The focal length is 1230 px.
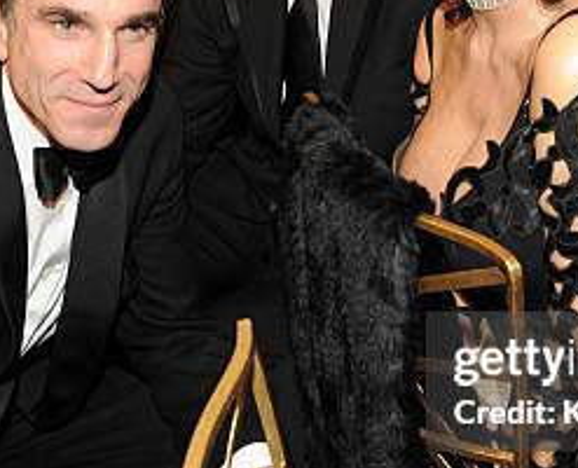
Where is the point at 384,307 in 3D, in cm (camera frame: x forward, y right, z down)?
(131, 10, 8)

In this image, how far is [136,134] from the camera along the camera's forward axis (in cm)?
190

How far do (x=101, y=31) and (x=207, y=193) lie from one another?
3.79 ft

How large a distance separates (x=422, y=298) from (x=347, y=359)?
113 millimetres

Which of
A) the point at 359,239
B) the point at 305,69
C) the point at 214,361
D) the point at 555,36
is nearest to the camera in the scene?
the point at 359,239

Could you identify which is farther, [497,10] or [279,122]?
[279,122]

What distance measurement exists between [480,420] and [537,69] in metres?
0.47

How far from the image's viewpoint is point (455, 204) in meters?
1.76

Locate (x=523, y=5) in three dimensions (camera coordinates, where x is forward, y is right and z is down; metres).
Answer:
(1.81, 0.35, -0.34)

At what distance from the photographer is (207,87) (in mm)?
2659

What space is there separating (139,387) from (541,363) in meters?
0.90

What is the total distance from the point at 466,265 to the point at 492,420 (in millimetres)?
226

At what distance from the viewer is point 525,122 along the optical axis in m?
1.70

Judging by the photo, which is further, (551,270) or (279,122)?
(279,122)

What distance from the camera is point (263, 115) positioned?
2.55 meters

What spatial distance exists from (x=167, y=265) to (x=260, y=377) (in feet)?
2.77

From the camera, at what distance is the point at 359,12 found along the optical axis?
7.84 feet

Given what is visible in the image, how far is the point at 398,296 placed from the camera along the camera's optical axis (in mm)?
1297

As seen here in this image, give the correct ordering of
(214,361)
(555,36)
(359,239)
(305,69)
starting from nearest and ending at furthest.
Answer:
(359,239) < (555,36) < (214,361) < (305,69)

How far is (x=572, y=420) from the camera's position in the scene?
1.60 m

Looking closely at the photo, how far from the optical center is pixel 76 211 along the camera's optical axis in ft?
6.11

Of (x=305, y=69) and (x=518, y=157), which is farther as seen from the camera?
(x=305, y=69)

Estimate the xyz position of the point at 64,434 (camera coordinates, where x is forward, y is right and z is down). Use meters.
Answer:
(2.16, -0.39, 0.35)
